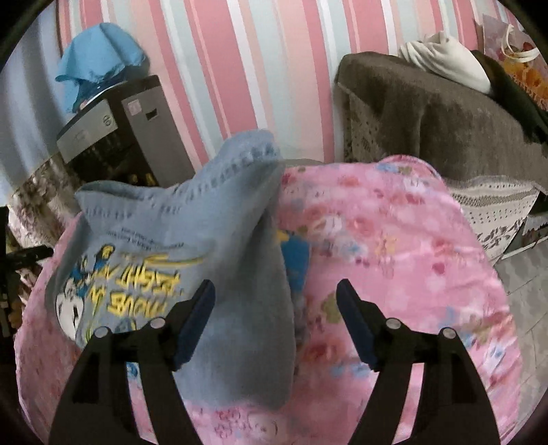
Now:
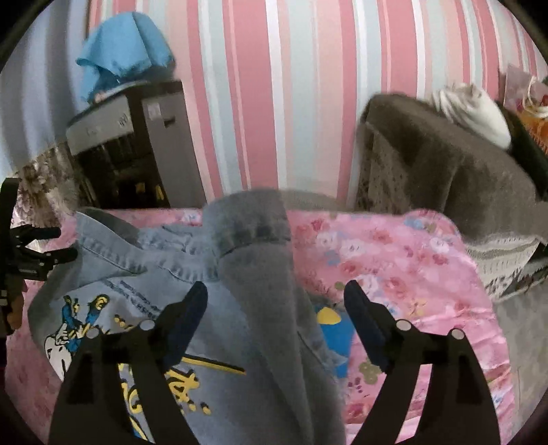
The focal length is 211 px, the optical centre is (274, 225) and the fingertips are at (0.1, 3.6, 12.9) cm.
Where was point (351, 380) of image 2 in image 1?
[312, 319]
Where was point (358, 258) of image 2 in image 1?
[323, 202]
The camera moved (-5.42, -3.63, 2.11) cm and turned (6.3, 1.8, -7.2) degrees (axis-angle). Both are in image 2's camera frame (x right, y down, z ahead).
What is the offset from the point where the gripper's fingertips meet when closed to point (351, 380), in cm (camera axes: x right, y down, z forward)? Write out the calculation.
In image 1: (312, 319)
Lens distortion: too large to triangulate
Depth ≈ 14.6 cm
Right of the camera ≈ 7.2 cm
Down from the camera ≈ 14.4 cm
From the fingertips = (right, down, depth) - fingertips = (7.2, 14.4, 14.6) - (0.1, 3.6, 12.9) = (7.1, 10.8, 1.7) cm
If I closed now, would that point be between the fingertips? no
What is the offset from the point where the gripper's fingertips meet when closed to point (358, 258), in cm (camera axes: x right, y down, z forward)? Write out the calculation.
In image 1: (323, 202)
Lens distortion: too large to triangulate
Depth ≈ 26.8 cm
Right of the camera ≈ 11.5 cm
Down from the camera ≈ 4.5 cm
From the fingertips = (right, down, depth) - fingertips = (11.5, 4.5, 26.8) - (0.1, 3.6, 12.9) = (11.4, 0.9, 13.9) cm
If I closed now, would that point be between the fingertips? no
